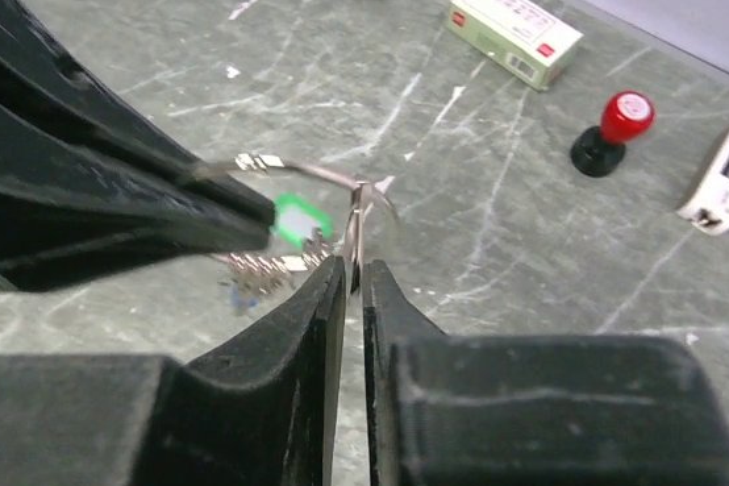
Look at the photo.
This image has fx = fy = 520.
left shift needed to align gripper with the red-and-black stamp @ x=615, y=128? (Y/N)
Answer: N
Along the approach vector, what's the offset from the TCP to the red-and-black stamp @ x=615, y=128? Measure in inches.
Answer: 8.3
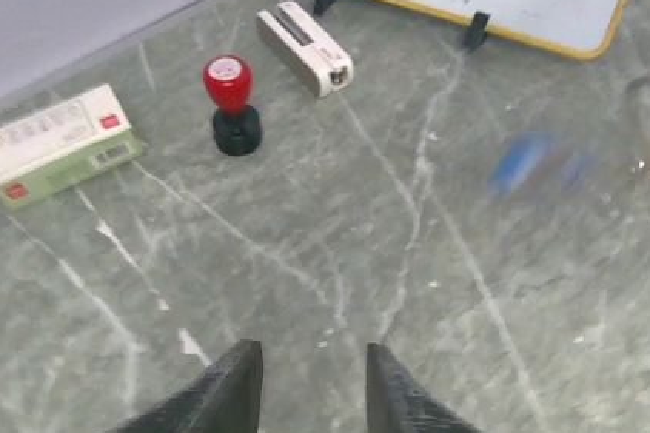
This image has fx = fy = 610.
left shift needed to align gripper with the white stapler @ x=304, y=48? (Y/N)
Answer: Y
Along the approach vector, what's the offset from the TCP to the white stapler @ x=304, y=48? Measure in inches.
Answer: 15.9
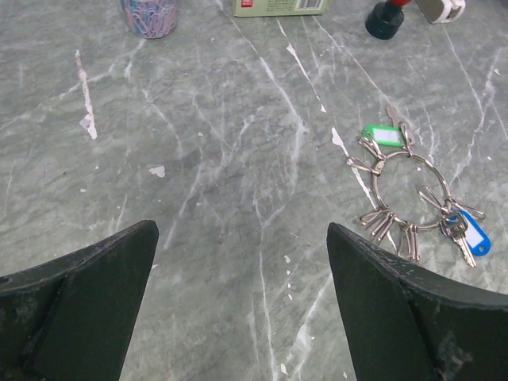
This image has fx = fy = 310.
left shift needed to align gripper with the green key @ x=382, y=136? (Y/N)
Answer: N
Along the approach vector, what's the offset from the TCP to the green key @ x=382, y=136? Measure in inches.
Answer: 6.8
